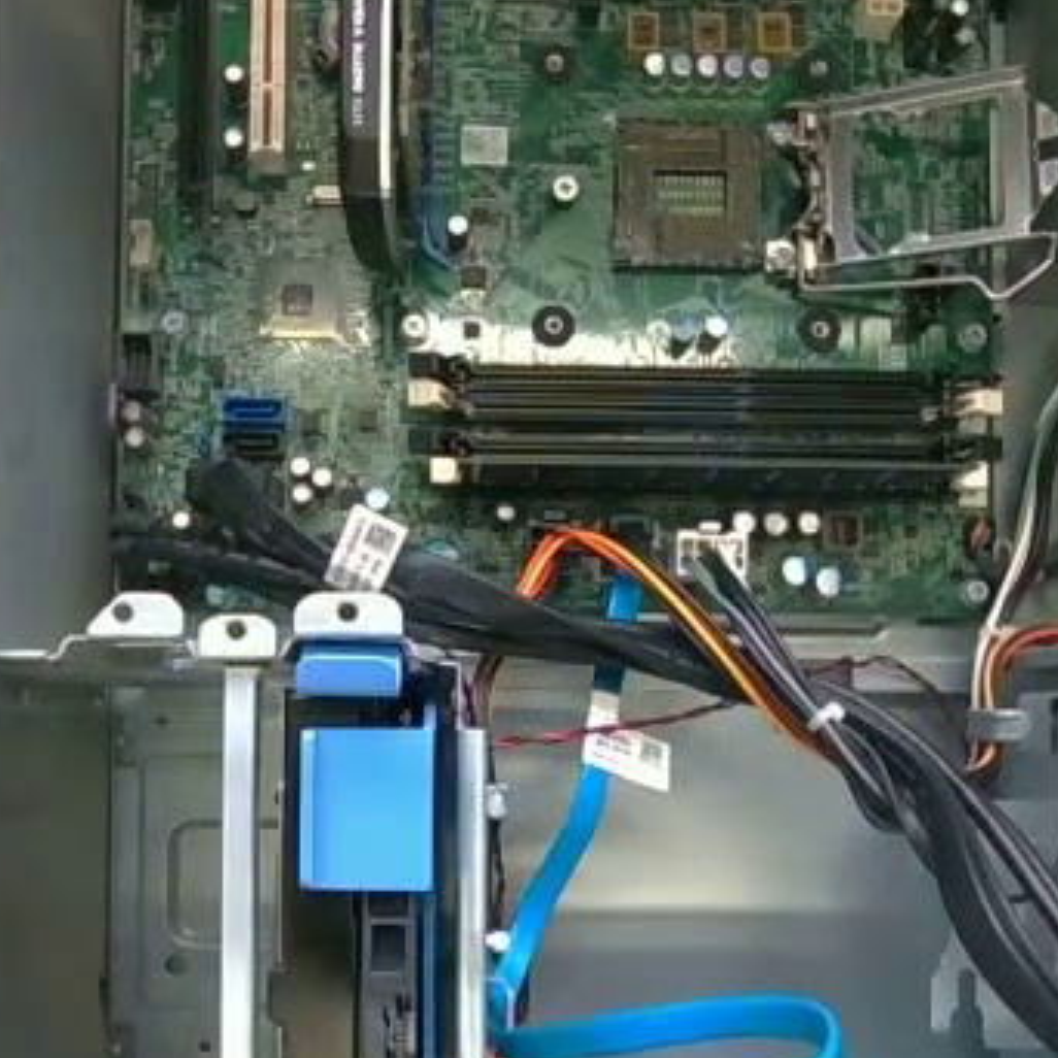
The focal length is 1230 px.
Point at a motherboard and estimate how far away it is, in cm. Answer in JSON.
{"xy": [533, 233], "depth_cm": 34.3}
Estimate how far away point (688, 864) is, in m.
0.359
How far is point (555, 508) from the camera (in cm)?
33.4
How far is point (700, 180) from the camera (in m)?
0.343
